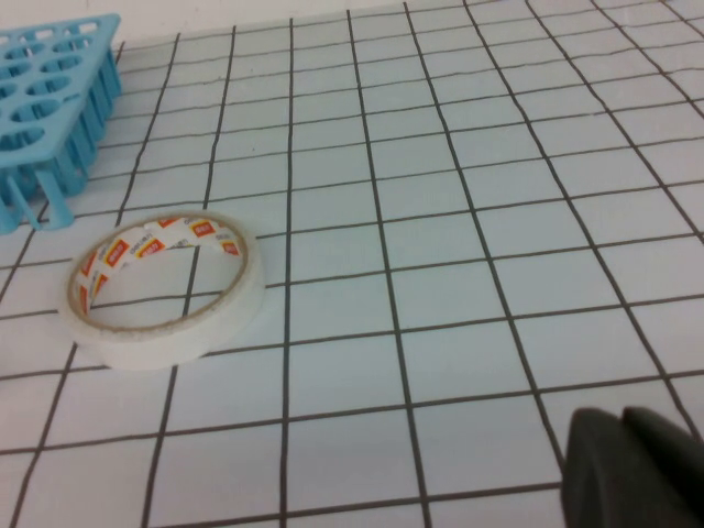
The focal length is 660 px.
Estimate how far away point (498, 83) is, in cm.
45.8
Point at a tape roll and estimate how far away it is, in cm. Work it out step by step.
Position in the image: (169, 343)
Edges: (65, 321), (261, 261)
Apparent size = sqrt((261 - 65)^2 + (321 - 261)^2) = 205 px
True size: about 8.9 cm
Depth = focal length * true size / apparent size = 660 * 8.9 / 205 = 28.7 cm
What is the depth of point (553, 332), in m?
0.28
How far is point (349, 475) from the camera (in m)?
0.24
